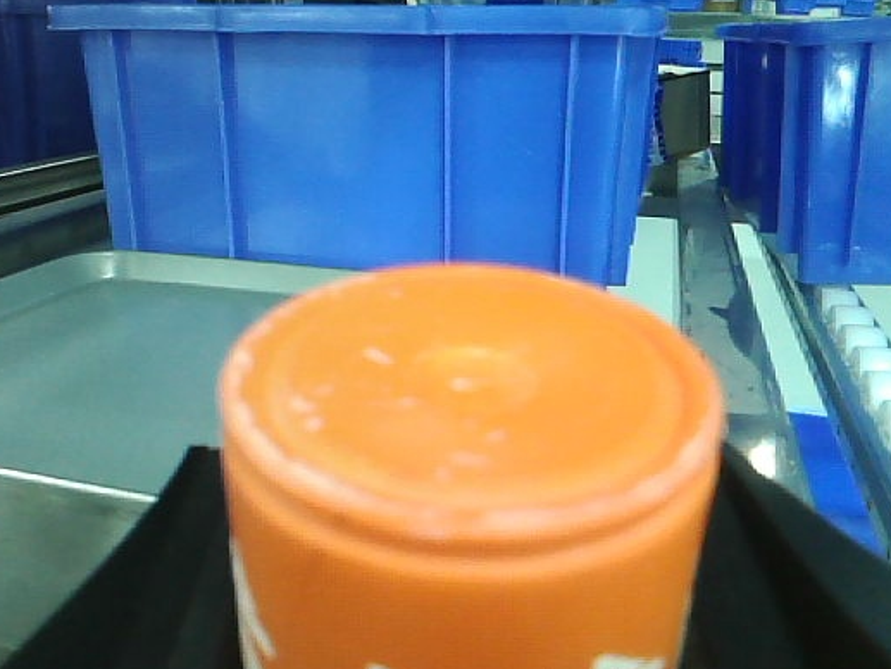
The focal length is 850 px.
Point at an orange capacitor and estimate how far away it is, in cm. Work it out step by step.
Location: (471, 452)
Edges: (226, 486), (716, 486)
Span in the image = 716 - 226 = 490 px
Physical span: about 4.6 cm
Distance = focal length * physical span / span in the image = 850 * 4.6 / 490 = 8.0 cm
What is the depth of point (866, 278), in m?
0.552
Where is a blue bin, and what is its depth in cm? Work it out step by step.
Location: (361, 140)
Edges: (97, 139), (643, 146)
Span in the image = sqrt((643 - 97)^2 + (146 - 139)^2) = 546 px
Physical span: about 33.5 cm
Distance = focal length * physical span / span in the image = 850 * 33.5 / 546 = 52.2 cm
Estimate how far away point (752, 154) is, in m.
0.705
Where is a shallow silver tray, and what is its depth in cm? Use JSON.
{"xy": [68, 349], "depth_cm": 42.9}
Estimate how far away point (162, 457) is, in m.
0.325
